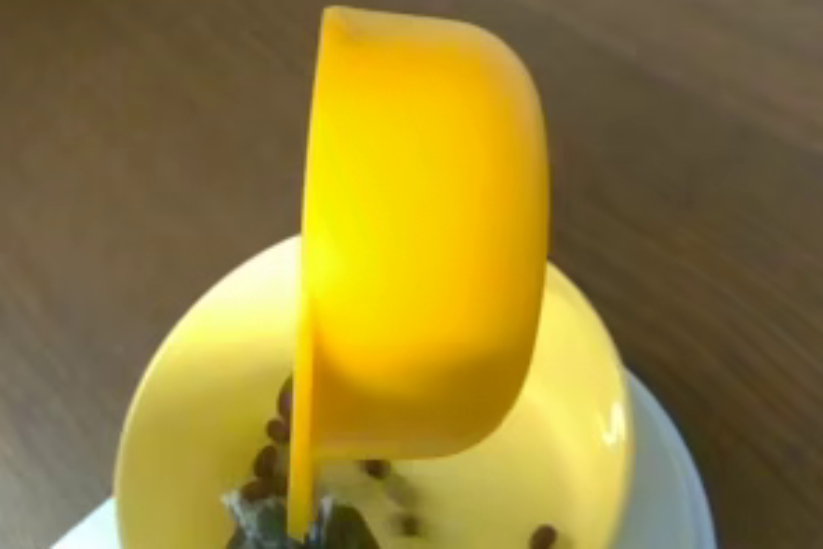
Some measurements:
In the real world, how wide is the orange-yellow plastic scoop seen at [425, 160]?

2.7cm.

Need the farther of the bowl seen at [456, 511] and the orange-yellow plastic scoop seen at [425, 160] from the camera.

The bowl.

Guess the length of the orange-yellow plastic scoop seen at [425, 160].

5.2cm.

